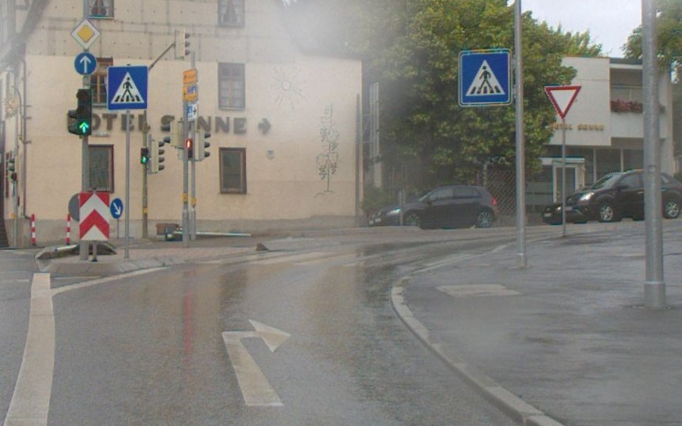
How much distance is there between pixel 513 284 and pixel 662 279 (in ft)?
7.04

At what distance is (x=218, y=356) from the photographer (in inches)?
833

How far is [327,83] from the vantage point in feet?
162

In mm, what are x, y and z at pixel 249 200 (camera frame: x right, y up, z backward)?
(-3453, 442, -48108)

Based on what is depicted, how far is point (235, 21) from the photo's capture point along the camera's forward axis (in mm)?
53218

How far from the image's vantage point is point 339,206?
4945 cm

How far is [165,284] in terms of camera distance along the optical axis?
2139 cm

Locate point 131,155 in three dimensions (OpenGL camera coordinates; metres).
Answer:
(-7.65, 2.01, -46.46)

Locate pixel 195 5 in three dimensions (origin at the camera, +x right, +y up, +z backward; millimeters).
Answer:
(-5457, 7390, -47565)

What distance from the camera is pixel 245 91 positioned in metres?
48.2

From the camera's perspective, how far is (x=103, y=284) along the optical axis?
17.7 m

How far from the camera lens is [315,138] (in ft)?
161

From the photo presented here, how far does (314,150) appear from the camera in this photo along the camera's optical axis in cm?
4917

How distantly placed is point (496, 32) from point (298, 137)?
9.26 metres
